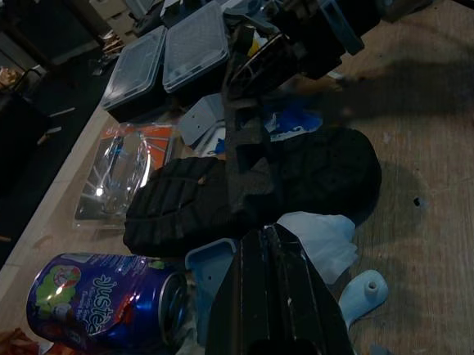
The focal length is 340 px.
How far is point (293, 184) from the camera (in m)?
0.222
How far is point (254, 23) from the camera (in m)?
0.418
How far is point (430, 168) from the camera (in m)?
0.224
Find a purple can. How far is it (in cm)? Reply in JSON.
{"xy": [92, 303], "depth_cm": 22.2}
